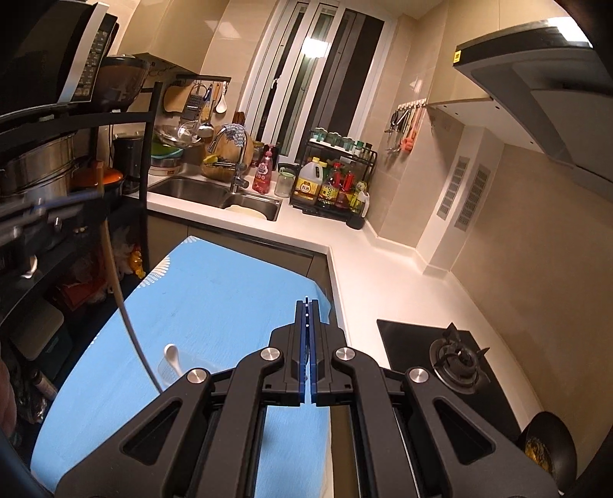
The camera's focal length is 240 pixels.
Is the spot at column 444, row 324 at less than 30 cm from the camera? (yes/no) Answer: No
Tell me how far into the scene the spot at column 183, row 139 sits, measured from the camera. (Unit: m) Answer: 1.069
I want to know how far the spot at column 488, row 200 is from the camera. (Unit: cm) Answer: 77.3
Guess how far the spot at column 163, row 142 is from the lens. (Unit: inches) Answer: 38.7
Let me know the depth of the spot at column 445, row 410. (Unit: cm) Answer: 5.0
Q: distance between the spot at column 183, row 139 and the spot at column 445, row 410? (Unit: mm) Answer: 1416
